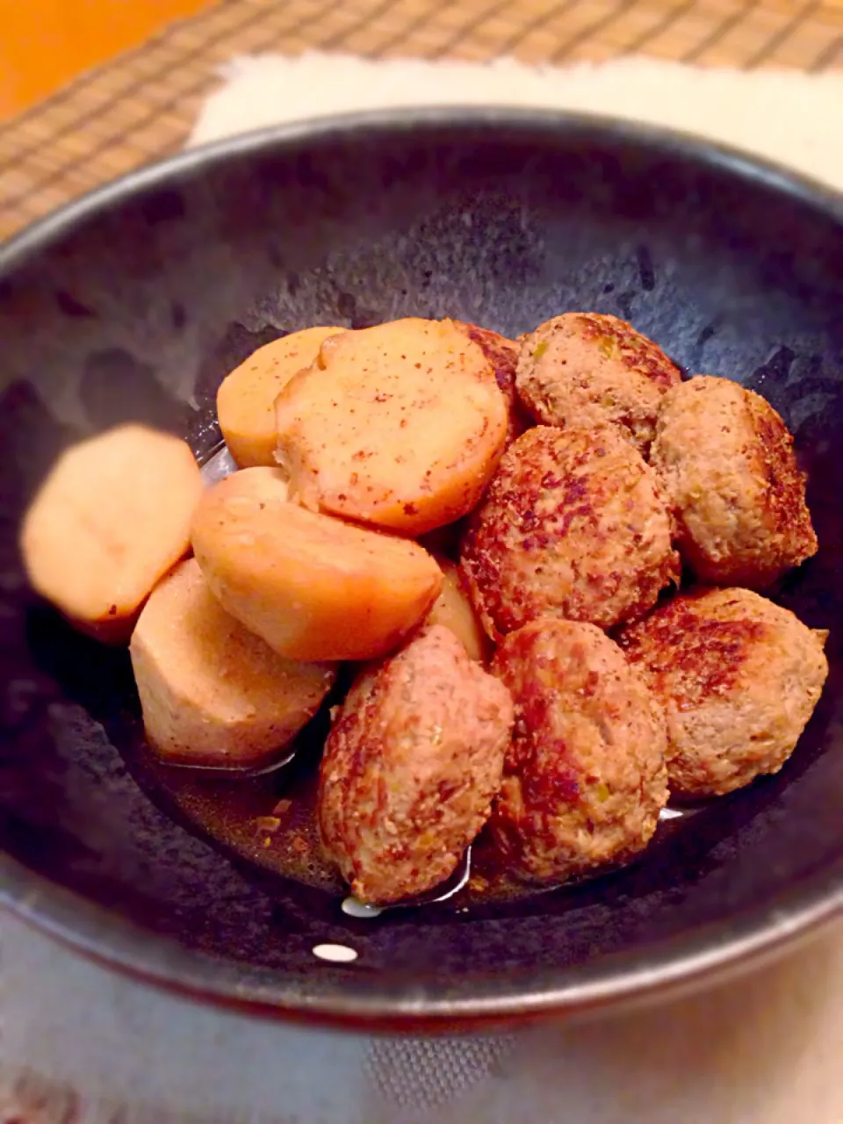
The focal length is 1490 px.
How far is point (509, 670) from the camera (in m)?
0.299
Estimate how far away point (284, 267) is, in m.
0.389
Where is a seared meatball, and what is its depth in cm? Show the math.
Pixel: (413, 767)
Edge pixels: (368, 899), (456, 638)
Apparent span = √((456 − 368)² + (899 − 638)²) = 275 px
Real span ≈ 5.2 cm
Depth = focal length × real span / apparent span = 1490 × 5.2 / 275 = 28.2 cm
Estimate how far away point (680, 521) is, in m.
0.314
